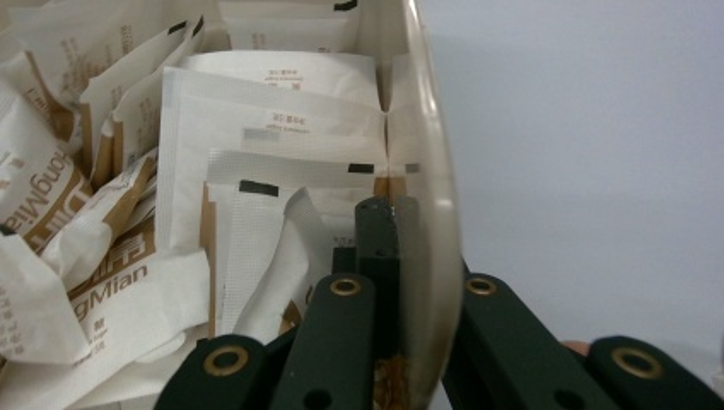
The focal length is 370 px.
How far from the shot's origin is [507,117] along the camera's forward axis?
19.8 centimetres

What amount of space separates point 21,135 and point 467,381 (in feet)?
0.46

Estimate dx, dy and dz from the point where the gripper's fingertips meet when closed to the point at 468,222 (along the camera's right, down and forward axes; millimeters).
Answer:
(38, 1, 49)

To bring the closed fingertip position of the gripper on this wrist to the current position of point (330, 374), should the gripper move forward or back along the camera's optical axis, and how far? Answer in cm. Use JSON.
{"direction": "back", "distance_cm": 6.1}

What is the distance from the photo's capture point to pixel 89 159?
133 mm

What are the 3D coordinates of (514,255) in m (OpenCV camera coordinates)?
(0.062, 0.021, 0.150)

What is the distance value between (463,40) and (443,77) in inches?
1.75

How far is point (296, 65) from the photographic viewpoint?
105 mm

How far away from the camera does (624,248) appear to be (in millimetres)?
147

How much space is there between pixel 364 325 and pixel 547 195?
0.14 meters

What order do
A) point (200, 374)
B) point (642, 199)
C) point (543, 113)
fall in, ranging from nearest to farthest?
point (200, 374), point (642, 199), point (543, 113)

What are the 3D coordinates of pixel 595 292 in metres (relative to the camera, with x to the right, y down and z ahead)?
(0.087, 0.033, 0.138)

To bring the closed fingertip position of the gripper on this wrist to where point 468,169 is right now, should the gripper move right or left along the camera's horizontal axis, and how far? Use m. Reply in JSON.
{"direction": "right", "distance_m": 0.043}

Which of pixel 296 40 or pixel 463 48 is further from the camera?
pixel 463 48

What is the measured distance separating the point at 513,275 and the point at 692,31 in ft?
0.70

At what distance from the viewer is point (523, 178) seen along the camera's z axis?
0.17m

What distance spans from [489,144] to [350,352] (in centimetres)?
15.8

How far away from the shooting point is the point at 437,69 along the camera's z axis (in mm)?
230

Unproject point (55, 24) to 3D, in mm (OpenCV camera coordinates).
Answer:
(-104, -61, 126)

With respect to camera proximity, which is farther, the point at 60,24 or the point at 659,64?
the point at 659,64

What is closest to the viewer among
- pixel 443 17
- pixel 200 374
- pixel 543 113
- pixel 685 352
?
pixel 200 374

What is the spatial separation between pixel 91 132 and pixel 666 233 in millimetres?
223

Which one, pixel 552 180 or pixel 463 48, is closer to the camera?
pixel 552 180

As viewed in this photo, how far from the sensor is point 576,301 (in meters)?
0.14

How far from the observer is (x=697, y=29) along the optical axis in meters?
0.23

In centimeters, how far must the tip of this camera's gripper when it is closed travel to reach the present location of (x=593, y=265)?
9.0

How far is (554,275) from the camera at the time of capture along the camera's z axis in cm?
14.3
